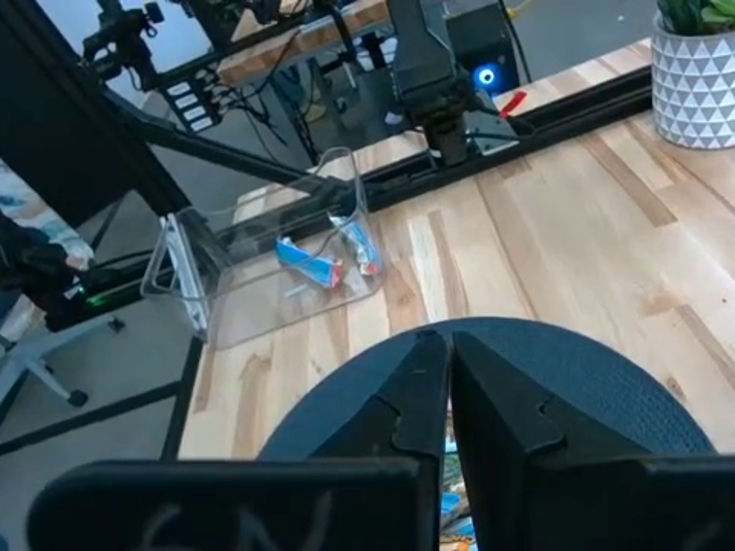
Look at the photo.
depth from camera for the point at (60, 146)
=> Approximately 305.9 cm.
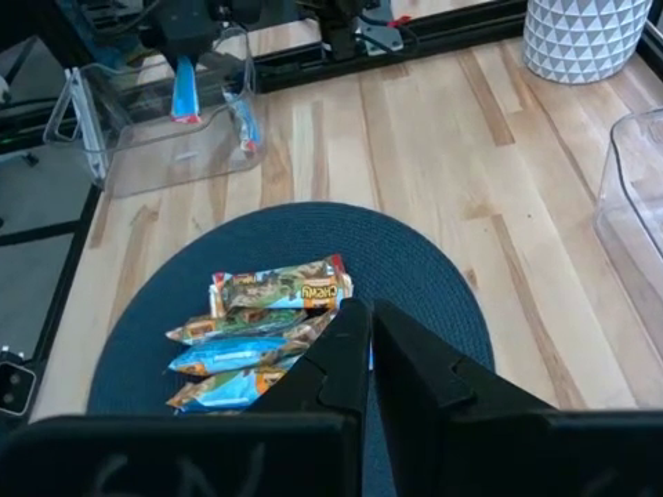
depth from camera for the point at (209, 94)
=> Approximately 67.5 cm.
